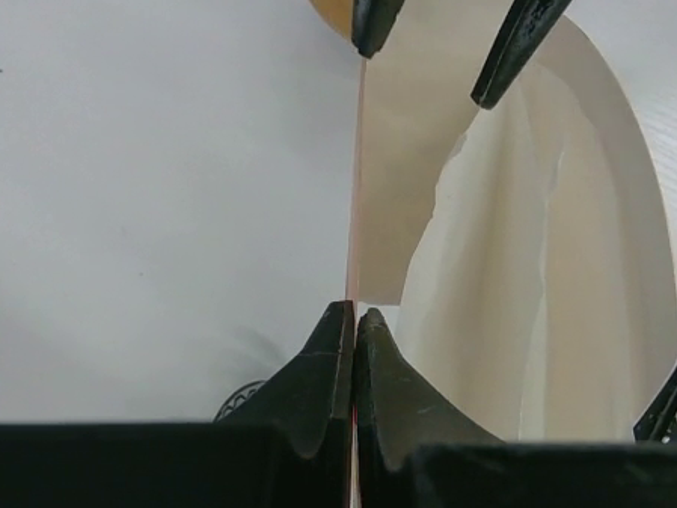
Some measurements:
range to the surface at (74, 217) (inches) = 18.2
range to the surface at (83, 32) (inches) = 18.2
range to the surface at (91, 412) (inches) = 18.0
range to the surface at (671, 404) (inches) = 15.4
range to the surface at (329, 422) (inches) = 3.1
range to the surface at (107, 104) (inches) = 18.1
